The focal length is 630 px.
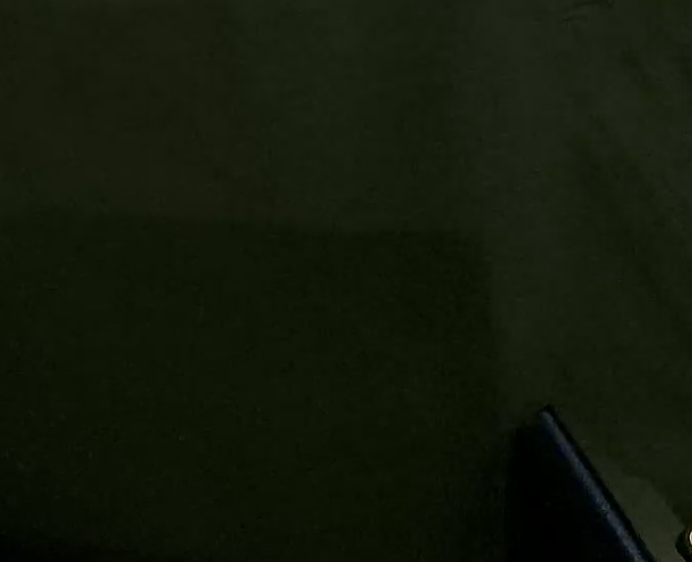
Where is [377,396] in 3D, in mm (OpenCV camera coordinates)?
(6, 20, 107)

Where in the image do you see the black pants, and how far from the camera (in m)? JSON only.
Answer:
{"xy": [347, 198], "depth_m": 0.118}

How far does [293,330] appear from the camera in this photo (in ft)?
0.352

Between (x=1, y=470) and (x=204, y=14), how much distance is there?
0.329 ft

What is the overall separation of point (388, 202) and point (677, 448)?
79 millimetres

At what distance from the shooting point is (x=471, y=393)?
110mm

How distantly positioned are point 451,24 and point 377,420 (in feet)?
0.305

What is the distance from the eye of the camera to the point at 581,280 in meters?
0.125

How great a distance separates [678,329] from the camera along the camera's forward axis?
126 mm

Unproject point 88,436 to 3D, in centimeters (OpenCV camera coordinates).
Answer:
(-4.1, 2.6, 9.4)

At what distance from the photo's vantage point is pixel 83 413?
9.5 cm

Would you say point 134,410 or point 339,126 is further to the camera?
point 339,126

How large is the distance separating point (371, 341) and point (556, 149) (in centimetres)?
6.4

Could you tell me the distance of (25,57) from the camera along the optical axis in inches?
4.41

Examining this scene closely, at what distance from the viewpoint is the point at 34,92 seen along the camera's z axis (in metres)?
0.110

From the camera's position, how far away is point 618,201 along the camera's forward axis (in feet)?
0.442

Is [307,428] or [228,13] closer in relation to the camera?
[307,428]
